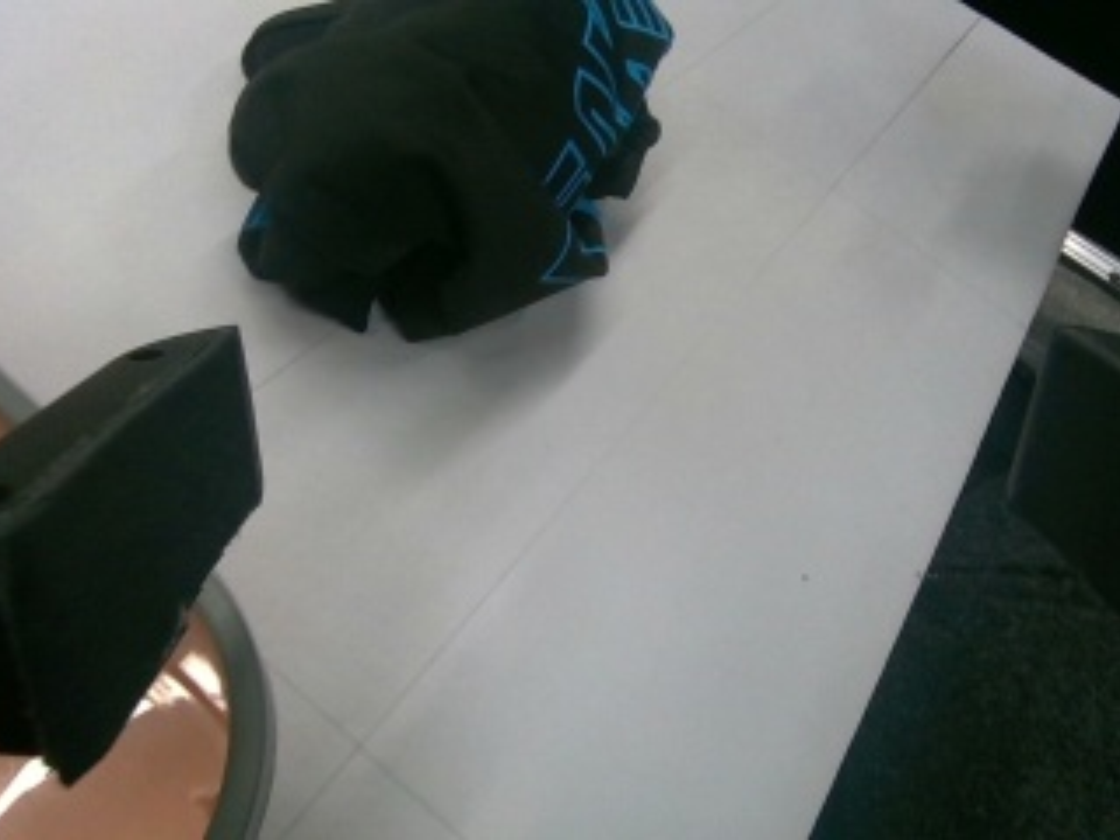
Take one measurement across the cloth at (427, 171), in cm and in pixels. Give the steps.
Actual span ≈ 13.6 cm
Edges: (236, 171), (638, 171)
Span in the image = 638 − 236 = 402 px
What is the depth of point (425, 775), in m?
0.186
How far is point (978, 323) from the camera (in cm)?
33.6
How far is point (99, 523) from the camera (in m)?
0.063
